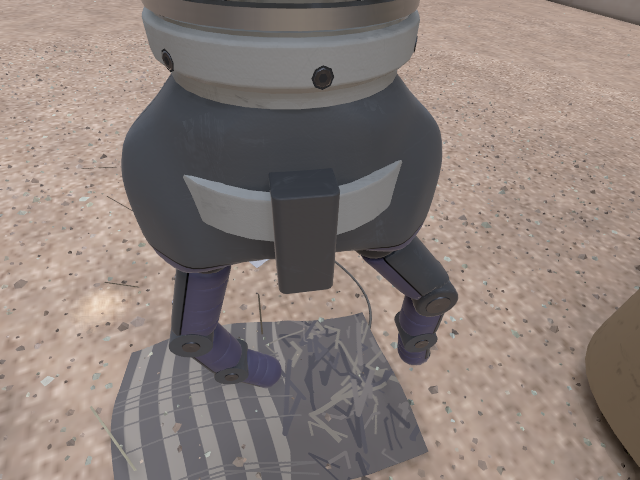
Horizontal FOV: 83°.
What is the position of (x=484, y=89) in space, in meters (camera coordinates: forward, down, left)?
(0.678, -0.282, -0.308)

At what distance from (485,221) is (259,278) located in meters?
0.248

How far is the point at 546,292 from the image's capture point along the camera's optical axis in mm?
320

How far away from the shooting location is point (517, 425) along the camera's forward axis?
0.235 m

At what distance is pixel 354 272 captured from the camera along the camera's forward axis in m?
0.323

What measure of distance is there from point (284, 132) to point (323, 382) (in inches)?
8.17

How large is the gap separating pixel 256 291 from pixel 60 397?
0.144 m

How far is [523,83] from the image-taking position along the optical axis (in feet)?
2.352

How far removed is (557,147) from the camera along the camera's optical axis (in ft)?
1.723

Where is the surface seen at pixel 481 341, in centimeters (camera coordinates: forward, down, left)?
(27.9, 7.8, -12.5)

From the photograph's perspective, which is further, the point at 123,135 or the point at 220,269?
the point at 123,135

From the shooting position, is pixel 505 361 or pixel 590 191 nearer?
pixel 505 361

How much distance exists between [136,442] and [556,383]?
0.920 feet

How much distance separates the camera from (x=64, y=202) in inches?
14.23

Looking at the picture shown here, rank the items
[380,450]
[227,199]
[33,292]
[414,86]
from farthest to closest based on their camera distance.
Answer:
[414,86] → [33,292] → [380,450] → [227,199]

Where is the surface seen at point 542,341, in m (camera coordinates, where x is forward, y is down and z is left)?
(0.283, 0.079, -0.174)

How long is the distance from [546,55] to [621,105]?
289 millimetres

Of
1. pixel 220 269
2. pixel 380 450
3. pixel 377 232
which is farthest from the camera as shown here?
pixel 380 450

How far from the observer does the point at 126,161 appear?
9.1 centimetres

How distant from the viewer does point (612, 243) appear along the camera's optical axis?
0.375 m

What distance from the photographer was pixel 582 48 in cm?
94.4

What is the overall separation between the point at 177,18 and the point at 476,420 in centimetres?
26.5

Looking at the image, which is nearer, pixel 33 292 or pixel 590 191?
pixel 33 292
